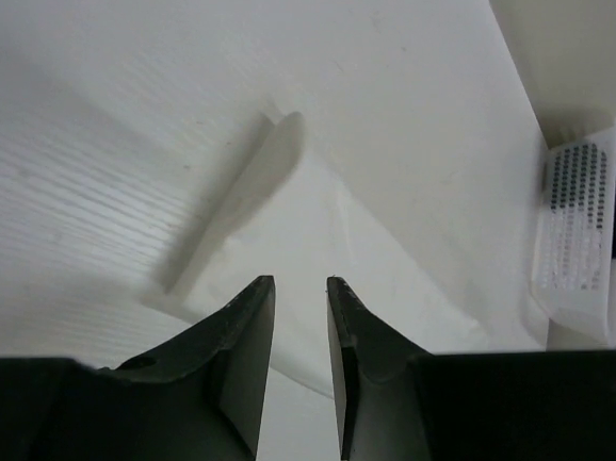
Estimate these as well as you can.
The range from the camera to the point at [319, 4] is 27 centimetres.
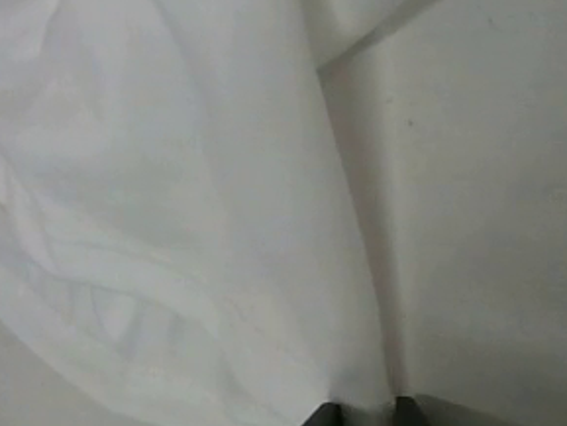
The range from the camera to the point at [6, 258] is 26 centimetres.
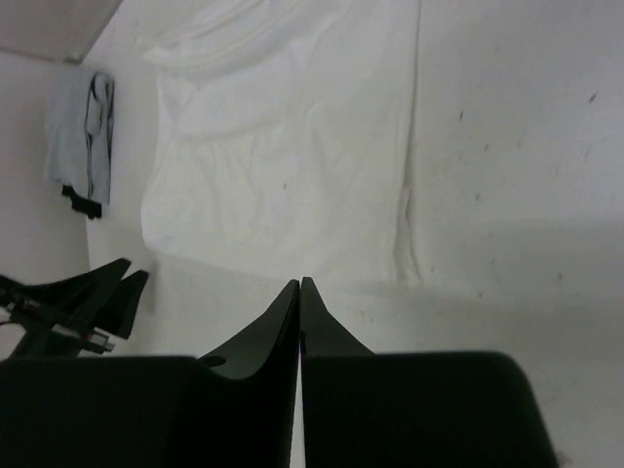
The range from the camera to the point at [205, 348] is 39 centimetres.
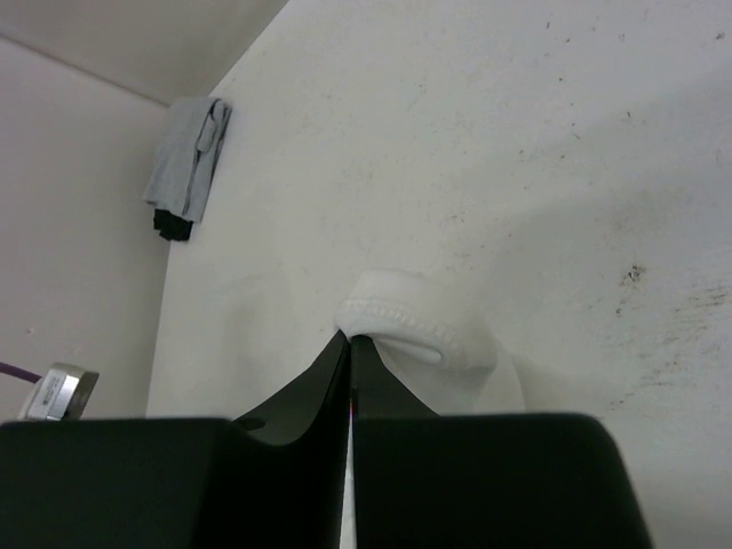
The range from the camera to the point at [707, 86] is 19 centimetres.
